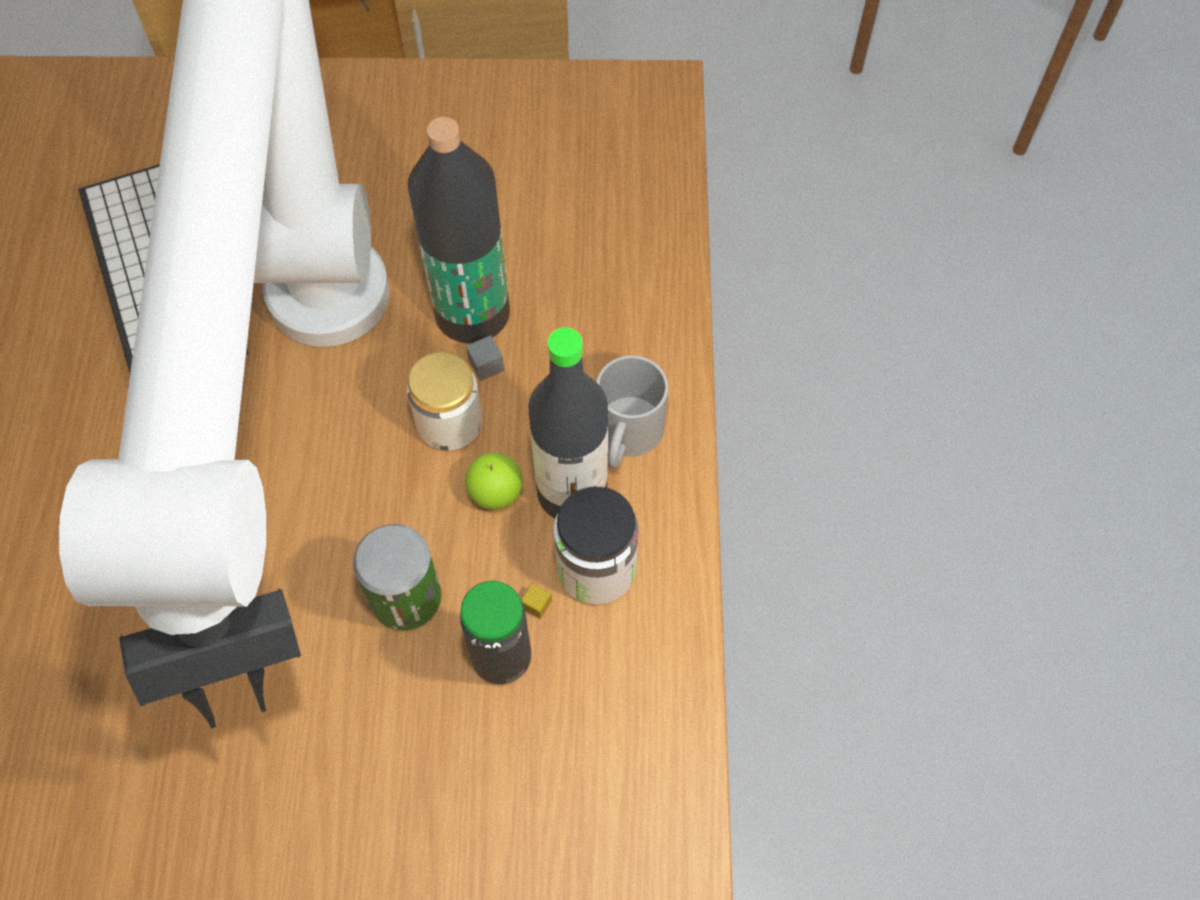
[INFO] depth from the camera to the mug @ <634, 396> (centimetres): 143
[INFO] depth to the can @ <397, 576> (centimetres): 122
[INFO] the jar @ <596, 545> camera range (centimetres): 122
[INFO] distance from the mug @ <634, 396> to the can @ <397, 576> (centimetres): 36
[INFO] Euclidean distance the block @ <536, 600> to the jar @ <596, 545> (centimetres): 12
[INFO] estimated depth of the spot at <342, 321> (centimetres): 144
